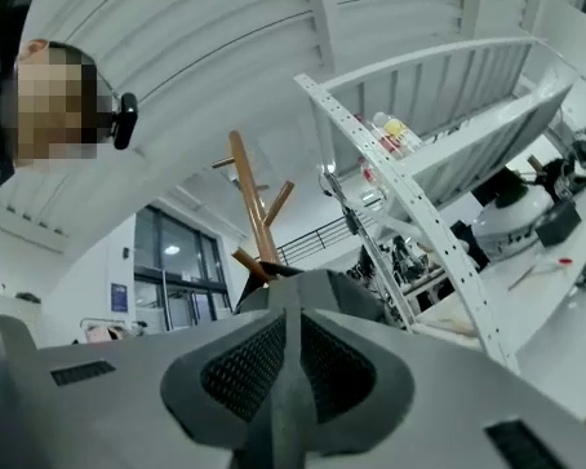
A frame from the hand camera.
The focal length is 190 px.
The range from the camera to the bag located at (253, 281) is 28.8 cm.
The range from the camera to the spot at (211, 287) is 495.5 cm.
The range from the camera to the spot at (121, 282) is 231.7 cm.
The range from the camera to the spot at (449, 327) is 46.5 cm.
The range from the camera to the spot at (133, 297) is 242.3 cm.
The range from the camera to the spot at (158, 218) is 406.9 cm.
